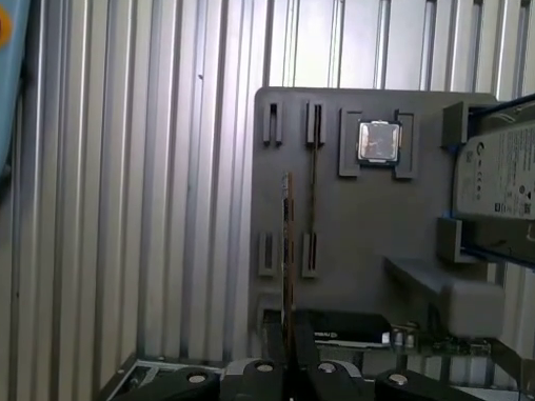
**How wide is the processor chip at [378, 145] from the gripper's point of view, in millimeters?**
34 mm

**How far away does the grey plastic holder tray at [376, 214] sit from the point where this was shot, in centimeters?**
35.7 cm

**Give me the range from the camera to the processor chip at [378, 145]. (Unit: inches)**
13.5 in

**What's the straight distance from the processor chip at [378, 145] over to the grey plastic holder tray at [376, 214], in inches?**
2.3 in

